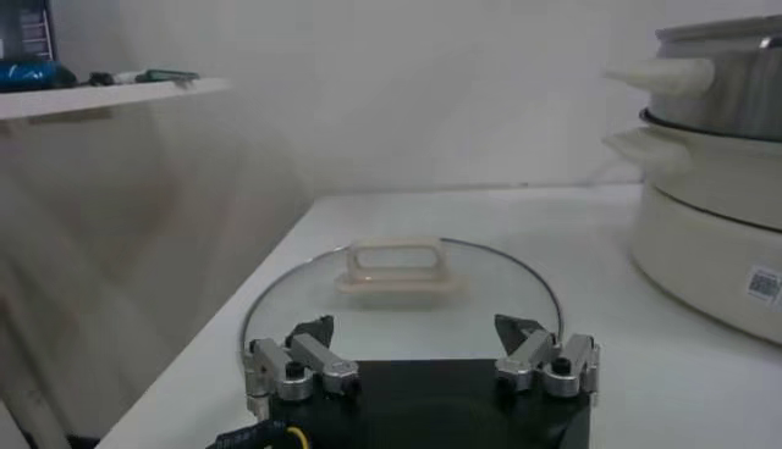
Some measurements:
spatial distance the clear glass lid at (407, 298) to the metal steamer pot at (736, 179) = 27cm
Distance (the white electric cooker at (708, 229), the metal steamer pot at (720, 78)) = 11cm
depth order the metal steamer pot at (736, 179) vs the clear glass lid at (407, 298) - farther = the clear glass lid
